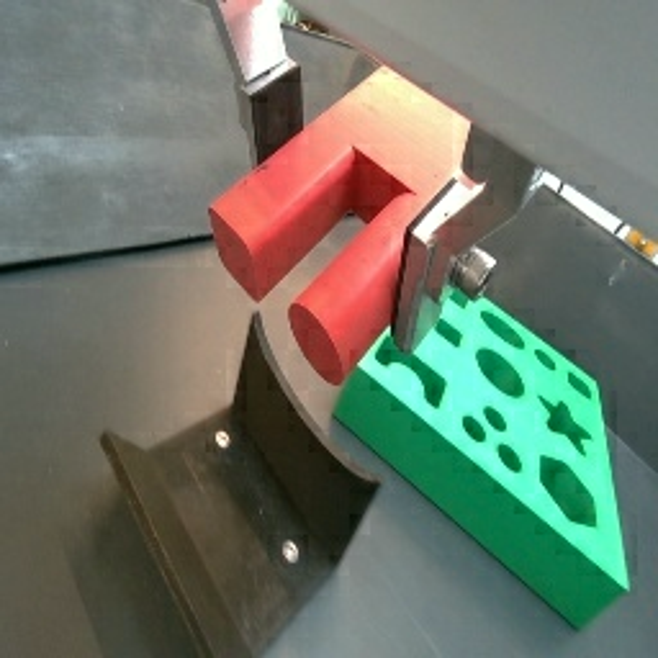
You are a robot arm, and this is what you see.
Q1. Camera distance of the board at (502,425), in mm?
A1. 349 millimeters

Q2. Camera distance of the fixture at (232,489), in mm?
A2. 267 millimeters

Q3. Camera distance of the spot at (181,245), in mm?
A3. 424 millimeters

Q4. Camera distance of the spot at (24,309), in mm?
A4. 304 millimeters

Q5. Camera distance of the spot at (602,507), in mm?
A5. 321 millimeters

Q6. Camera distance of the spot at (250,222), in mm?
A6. 129 millimeters

